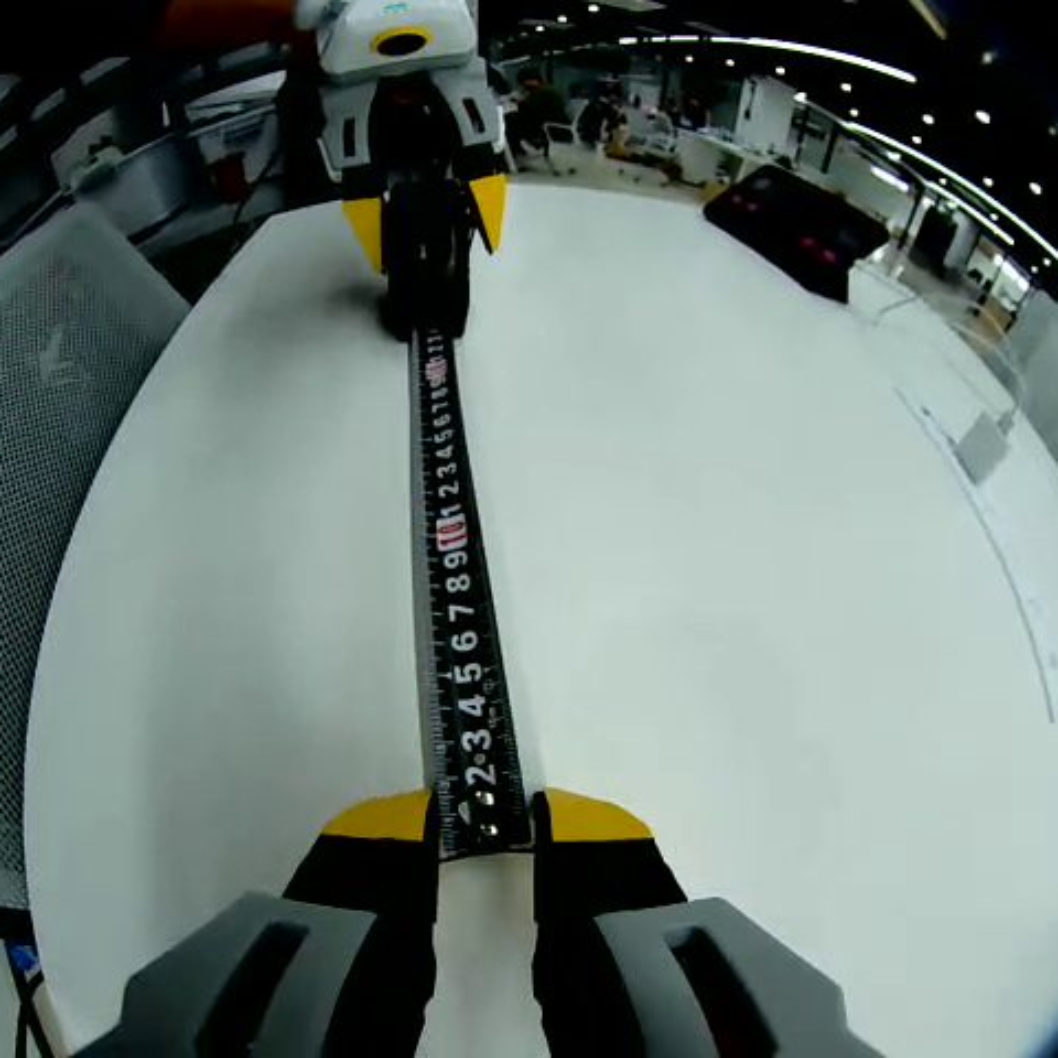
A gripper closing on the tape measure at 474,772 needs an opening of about 0.024 m.
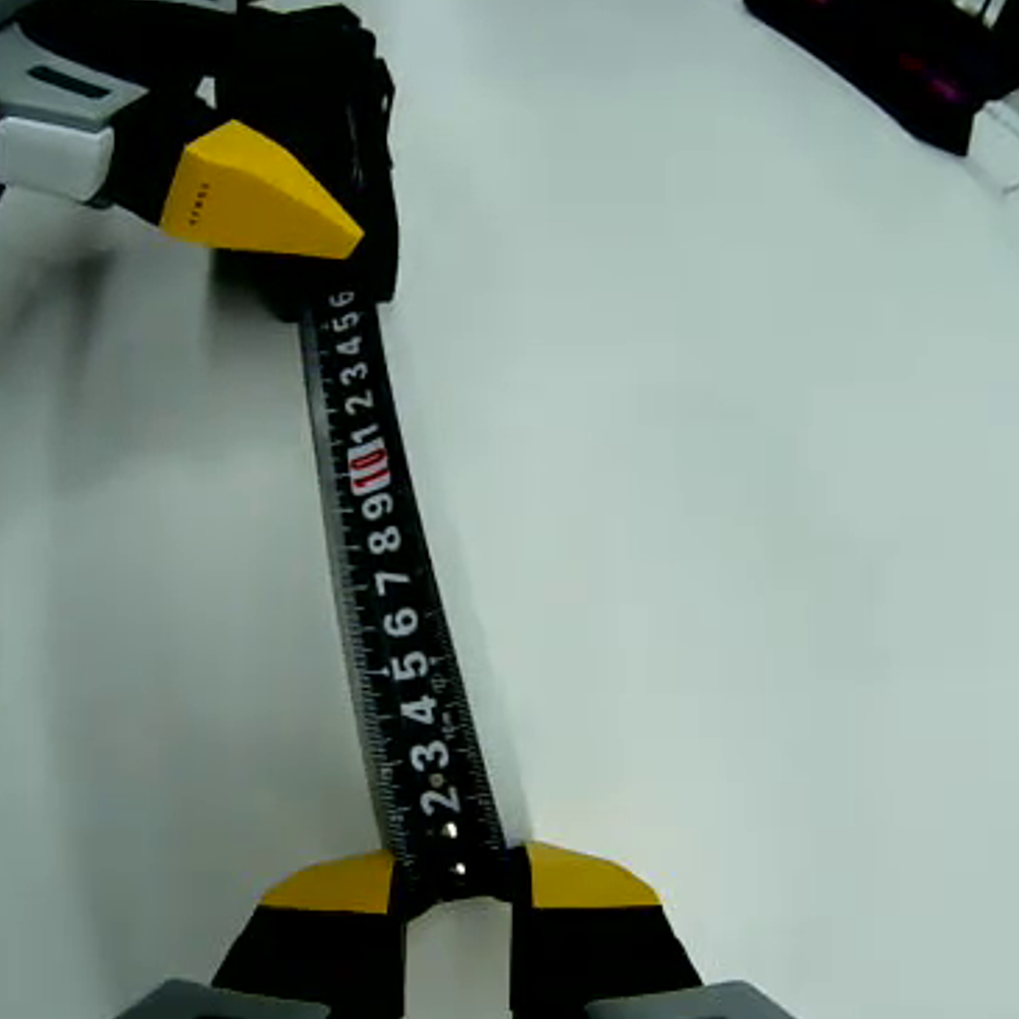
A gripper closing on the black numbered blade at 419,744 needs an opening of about 0.021 m.
